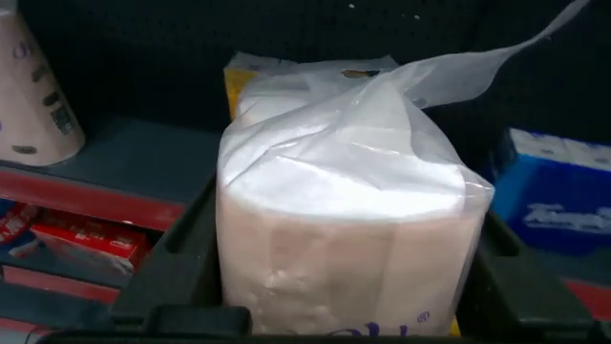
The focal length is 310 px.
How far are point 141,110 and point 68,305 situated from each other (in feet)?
3.040

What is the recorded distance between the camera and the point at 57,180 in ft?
1.338

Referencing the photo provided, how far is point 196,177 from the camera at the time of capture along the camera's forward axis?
0.433 metres

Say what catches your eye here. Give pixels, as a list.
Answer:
- wrapped pack (348, 210)

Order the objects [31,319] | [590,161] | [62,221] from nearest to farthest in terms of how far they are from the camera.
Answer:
[590,161] < [62,221] < [31,319]

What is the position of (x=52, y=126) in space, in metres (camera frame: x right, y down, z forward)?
(-0.322, -0.059, 0.395)

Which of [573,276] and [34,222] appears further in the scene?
[34,222]

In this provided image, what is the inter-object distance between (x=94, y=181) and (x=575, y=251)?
61.6cm

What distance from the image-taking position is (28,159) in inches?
16.10

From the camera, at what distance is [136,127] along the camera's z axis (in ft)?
1.607

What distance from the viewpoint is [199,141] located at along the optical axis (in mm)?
480

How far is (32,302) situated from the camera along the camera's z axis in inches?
41.20

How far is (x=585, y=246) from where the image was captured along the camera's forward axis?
0.369 m

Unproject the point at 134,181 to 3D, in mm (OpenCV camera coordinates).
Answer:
(-229, 11, 418)

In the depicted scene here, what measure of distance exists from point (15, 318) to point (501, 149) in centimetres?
143.4

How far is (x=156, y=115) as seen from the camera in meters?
0.509

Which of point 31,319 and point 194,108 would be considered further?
point 31,319

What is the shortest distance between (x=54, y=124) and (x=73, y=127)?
0.031m
